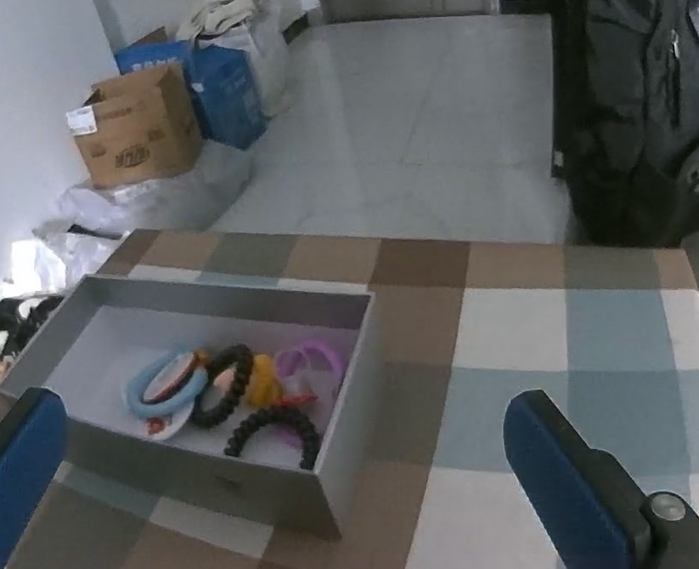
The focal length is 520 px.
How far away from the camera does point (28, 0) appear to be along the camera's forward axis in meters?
0.93

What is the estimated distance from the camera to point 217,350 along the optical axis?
0.994ft

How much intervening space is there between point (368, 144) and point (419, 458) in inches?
48.80

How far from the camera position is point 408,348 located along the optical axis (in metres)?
0.30

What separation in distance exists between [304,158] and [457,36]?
1078 millimetres

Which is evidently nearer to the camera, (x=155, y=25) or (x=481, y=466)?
(x=481, y=466)

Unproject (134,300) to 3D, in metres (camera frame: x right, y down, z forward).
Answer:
(-0.128, 0.011, 0.296)

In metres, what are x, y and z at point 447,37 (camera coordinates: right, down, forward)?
(0.431, -1.013, 1.993)

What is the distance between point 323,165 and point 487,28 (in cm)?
125.5

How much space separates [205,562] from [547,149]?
4.101 ft

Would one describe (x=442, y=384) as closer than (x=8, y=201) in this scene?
Yes

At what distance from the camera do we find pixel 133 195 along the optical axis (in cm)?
113.4

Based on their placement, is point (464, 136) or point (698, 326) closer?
point (698, 326)

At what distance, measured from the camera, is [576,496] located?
0.08 m

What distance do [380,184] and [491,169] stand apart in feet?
0.90

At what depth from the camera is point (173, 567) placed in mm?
212

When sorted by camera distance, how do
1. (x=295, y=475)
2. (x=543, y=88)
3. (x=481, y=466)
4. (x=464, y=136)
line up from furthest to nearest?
(x=543, y=88)
(x=464, y=136)
(x=481, y=466)
(x=295, y=475)

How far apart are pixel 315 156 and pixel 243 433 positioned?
1208mm

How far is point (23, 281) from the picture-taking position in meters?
1.01

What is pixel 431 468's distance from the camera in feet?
0.78

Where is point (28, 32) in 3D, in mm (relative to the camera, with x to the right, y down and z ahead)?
(-745, -586, 956)

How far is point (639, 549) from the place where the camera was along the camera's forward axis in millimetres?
61

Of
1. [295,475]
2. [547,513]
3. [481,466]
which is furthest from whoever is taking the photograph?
[481,466]
